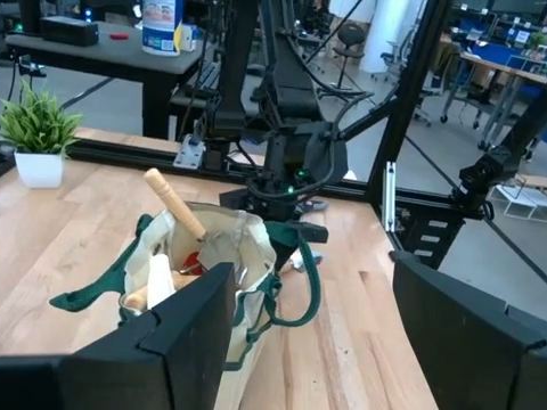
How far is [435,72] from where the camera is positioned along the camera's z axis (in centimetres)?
503.2

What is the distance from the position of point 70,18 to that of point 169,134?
1.308 feet

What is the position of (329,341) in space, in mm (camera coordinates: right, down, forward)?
(72, 174, 469)

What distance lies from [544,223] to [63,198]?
356.0 cm

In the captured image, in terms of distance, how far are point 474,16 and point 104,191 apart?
571.8 centimetres

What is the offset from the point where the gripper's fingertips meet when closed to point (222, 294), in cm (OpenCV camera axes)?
(-2.4, 0.2, -2.0)

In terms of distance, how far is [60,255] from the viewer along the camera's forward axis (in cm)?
51.5

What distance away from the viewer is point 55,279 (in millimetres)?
474

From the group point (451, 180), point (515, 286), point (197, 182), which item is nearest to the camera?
point (197, 182)

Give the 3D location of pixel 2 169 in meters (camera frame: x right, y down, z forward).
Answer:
(-0.483, -0.064, 0.658)

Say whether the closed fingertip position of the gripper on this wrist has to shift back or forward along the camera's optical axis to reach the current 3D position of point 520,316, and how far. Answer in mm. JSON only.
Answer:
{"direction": "back", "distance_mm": 40}

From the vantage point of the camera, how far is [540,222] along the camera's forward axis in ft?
9.973

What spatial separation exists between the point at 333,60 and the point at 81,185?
5.027 m

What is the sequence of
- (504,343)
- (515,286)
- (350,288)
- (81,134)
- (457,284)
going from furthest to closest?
(515,286), (81,134), (350,288), (457,284), (504,343)

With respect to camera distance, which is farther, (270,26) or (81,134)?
(81,134)

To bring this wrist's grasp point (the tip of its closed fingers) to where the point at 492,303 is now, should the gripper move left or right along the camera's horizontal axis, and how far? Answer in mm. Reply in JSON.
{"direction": "right", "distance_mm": 34}

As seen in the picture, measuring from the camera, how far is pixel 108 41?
1142 millimetres

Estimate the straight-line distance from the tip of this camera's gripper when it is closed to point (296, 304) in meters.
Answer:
0.424

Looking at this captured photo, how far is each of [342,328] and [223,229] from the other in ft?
0.711

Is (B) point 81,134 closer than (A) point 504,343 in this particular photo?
No

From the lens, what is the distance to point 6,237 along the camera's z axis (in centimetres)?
52.3

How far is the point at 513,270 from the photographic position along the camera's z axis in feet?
7.579

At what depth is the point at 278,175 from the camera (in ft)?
1.604

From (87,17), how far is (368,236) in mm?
1006

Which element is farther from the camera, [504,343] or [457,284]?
[457,284]

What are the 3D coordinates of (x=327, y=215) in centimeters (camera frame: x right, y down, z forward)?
(11.0, 2.2, 75.2)

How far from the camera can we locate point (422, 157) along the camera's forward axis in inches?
156.62
